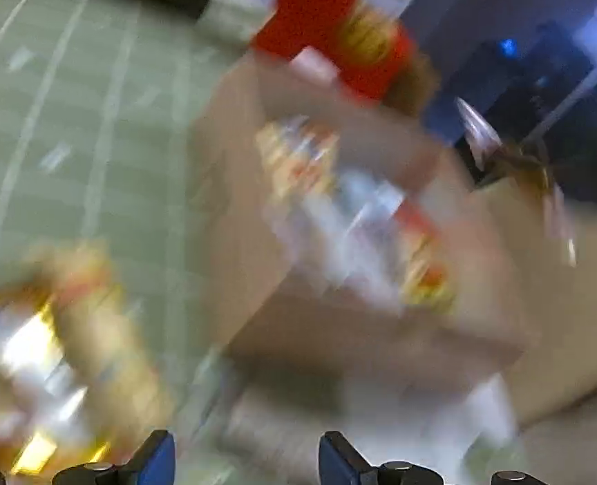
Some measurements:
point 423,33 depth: 2.898 m
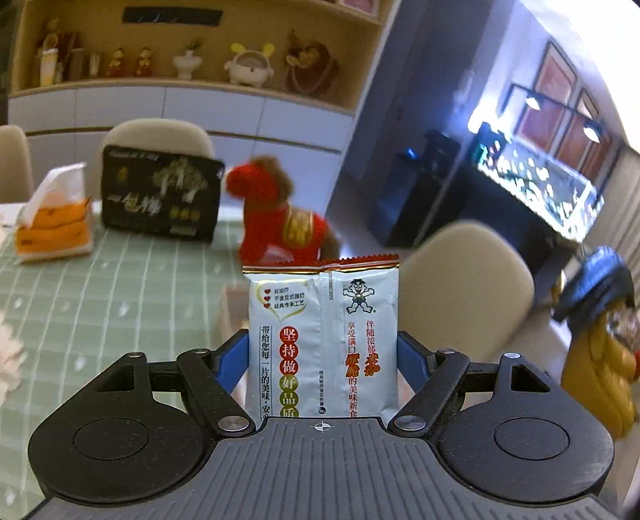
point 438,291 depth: 0.824 m
